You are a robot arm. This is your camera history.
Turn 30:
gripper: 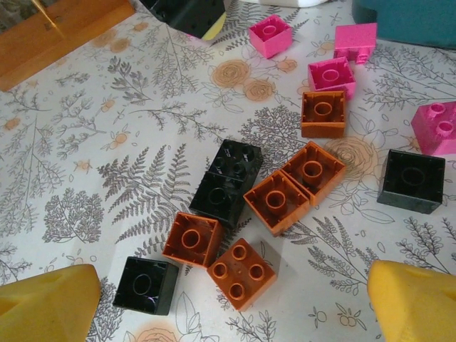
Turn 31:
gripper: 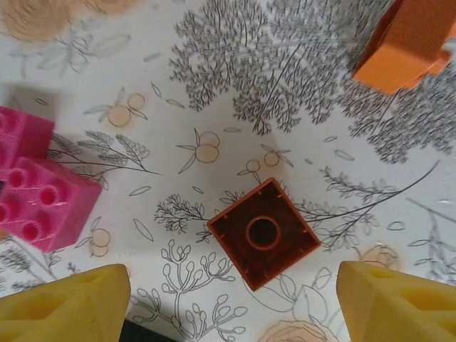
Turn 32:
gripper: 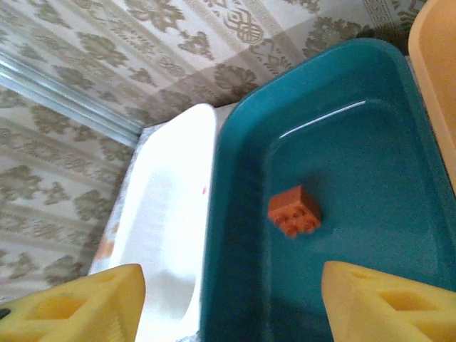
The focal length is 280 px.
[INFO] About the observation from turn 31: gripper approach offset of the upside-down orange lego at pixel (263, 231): 2.2 centimeters.
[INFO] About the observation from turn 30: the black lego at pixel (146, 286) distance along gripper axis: 6.4 centimeters.
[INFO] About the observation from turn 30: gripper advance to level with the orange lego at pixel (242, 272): 5.9 centimeters.
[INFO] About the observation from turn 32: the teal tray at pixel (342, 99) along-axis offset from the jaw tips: 18.0 centimeters.
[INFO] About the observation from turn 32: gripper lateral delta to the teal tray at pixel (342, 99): Right: 10.0 centimeters.
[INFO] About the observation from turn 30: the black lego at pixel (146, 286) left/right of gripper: Left.
